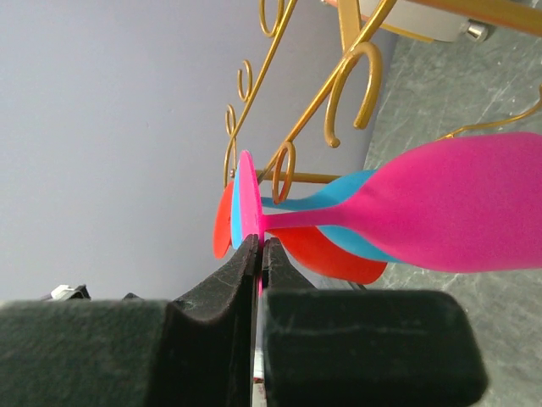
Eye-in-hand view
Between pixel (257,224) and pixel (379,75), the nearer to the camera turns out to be pixel (379,75).
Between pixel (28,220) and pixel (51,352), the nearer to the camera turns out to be pixel (51,352).
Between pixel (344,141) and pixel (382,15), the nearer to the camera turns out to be pixel (382,15).
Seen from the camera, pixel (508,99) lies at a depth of 41.2 centimeters.
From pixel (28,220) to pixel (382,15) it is 74.7 centimeters.
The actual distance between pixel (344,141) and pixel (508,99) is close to 35.5 centimeters.
